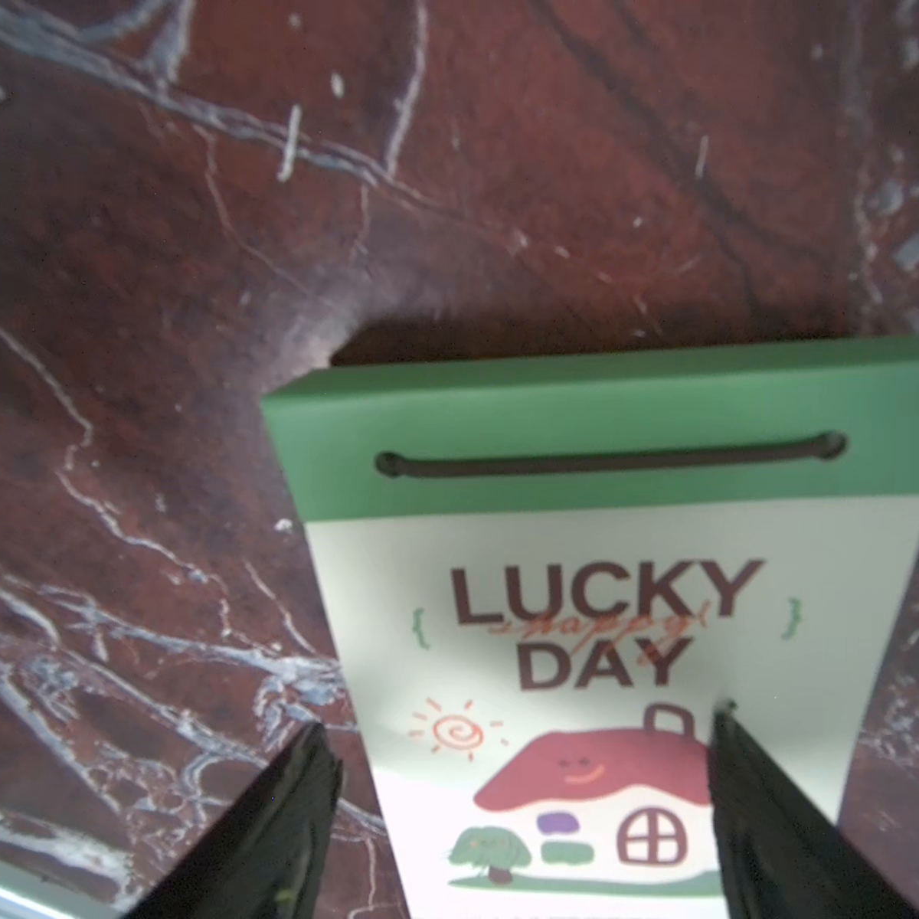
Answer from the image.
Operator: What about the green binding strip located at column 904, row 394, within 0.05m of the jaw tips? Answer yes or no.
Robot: No.
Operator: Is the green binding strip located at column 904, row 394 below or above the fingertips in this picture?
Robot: Above.
